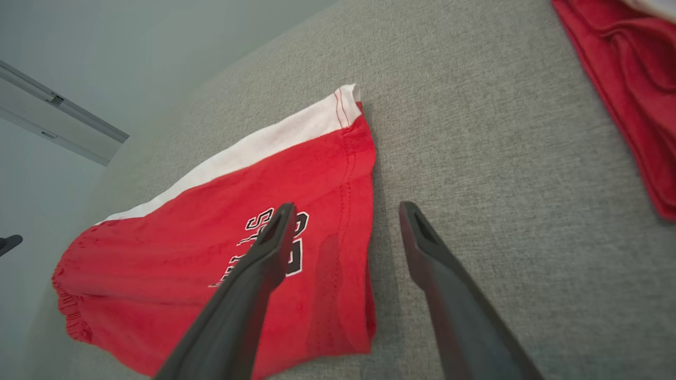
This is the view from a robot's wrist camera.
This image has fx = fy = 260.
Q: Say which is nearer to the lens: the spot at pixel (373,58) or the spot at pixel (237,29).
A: The spot at pixel (373,58)
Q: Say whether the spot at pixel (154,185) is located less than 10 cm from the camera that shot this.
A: No
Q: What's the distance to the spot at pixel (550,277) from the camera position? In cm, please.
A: 9 cm
